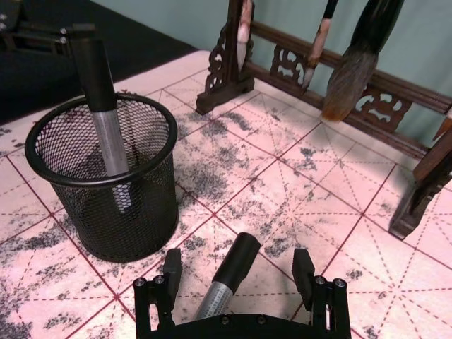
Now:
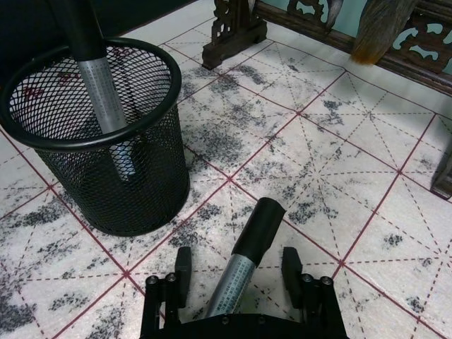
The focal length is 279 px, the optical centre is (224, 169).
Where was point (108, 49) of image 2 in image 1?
[118, 102]
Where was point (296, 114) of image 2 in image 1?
[276, 158]
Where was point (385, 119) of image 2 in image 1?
[352, 166]
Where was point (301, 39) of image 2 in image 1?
[282, 93]
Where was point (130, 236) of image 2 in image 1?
[122, 263]
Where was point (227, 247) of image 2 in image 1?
[208, 276]
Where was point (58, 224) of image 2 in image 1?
[57, 249]
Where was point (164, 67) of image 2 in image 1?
[164, 120]
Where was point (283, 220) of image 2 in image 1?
[259, 253]
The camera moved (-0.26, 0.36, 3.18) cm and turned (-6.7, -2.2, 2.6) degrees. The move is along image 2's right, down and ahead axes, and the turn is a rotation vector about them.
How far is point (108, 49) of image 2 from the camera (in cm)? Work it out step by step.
Match in image 1: (118, 102)
Lens distortion: small
Without the rotation = (118, 102) rotated by (6.7, 2.2, -2.6) degrees = (123, 72)
Parallax in y = 72 − 49 = 23 px
Pixels from centre = 72 − 169 = -97 px
Depth = (focal length × move down − pixels from centre × move ahead) / parallax = (279 × 0.36 − (-97) × 3.18) / 23 = (100.44 − (-308.46)) / 23 = 408.9 / 23 = 17.8 cm
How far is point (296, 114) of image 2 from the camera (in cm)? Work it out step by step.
Match in image 1: (276, 158)
Lens distortion: small
Without the rotation = (276, 158) rotated by (6.7, 2.2, -2.6) degrees = (287, 122)
Parallax in x = 287 − 296 = -9 px, too small to triangulate
Depth ≈ 27.0 cm
